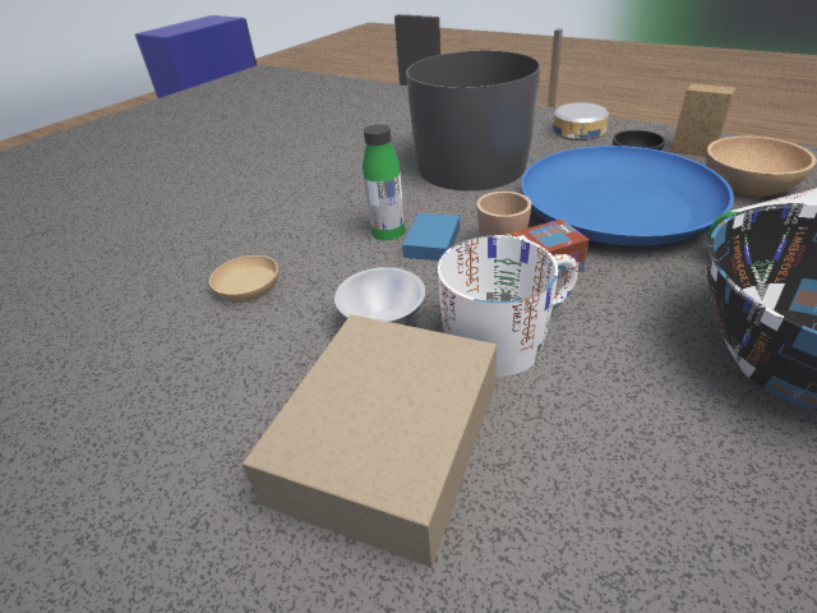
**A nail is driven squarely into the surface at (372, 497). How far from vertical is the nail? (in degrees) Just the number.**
0

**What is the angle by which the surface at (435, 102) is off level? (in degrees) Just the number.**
89

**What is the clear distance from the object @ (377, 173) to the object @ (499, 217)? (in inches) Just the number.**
3.7

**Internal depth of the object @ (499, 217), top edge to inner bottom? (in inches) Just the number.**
2.1

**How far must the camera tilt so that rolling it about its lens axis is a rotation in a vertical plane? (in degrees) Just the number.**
39

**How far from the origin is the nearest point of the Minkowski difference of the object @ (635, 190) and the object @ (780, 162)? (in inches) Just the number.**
0.3

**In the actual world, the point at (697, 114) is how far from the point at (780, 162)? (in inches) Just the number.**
4.9

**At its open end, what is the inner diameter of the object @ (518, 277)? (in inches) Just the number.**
3.7

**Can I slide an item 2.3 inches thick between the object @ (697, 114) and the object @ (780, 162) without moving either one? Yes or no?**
No

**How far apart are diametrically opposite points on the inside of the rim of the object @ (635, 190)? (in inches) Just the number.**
9.3

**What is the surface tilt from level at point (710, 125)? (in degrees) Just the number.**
90

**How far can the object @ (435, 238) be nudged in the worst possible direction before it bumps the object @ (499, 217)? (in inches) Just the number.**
1.2

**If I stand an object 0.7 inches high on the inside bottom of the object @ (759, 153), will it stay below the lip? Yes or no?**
Yes

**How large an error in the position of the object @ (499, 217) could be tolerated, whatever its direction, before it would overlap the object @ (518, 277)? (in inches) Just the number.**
3.4

